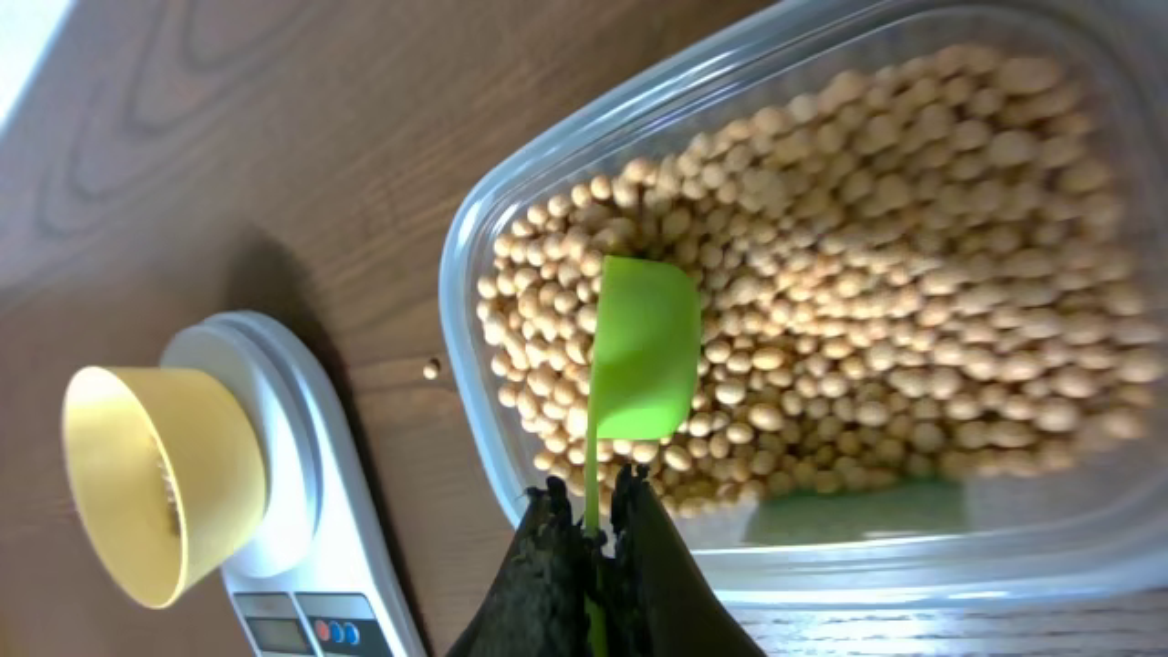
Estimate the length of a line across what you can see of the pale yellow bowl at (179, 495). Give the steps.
Actual span ≈ 10.0 cm
Edges: (129, 369), (204, 575)
Span in pixels = √((204 - 129)² + (575 - 369)²) = 219 px
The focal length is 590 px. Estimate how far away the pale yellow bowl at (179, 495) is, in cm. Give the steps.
Depth = focal length · actual span / span in pixels = 590 · 10.0 / 219 = 26.9 cm
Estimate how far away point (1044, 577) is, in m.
0.102
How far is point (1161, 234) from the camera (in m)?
0.099
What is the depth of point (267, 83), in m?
0.311
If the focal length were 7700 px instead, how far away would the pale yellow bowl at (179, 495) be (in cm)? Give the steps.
Depth = focal length · actual span / span in pixels = 7700 · 10.0 / 219 = 351.6 cm
